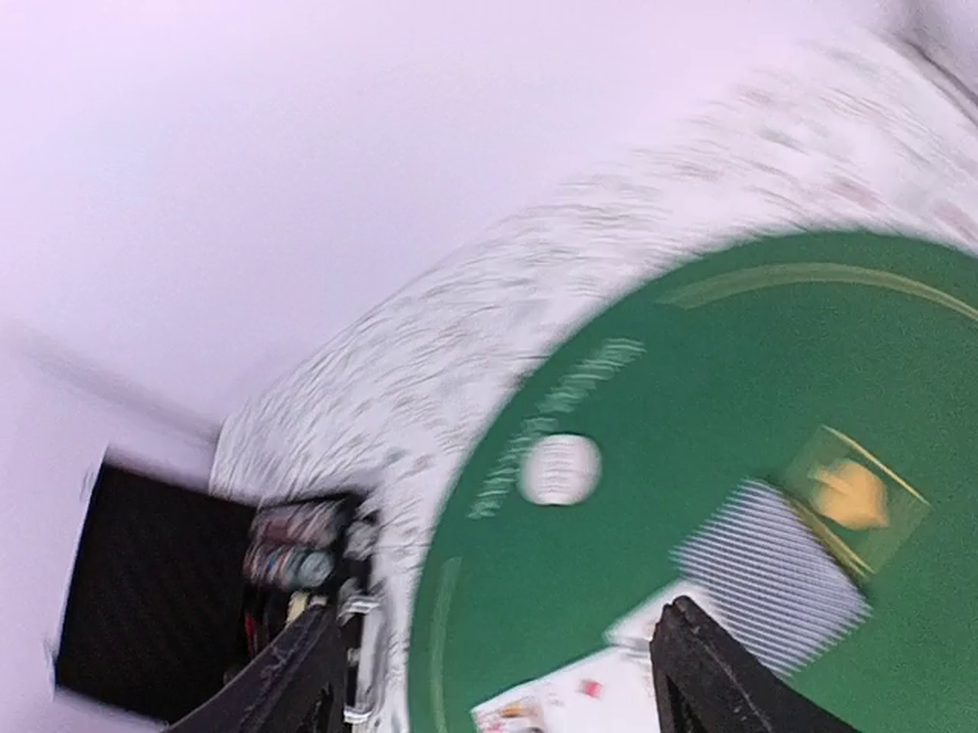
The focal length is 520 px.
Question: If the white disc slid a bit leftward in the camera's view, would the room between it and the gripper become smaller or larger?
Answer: Smaller

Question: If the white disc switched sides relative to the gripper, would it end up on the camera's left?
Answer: Yes

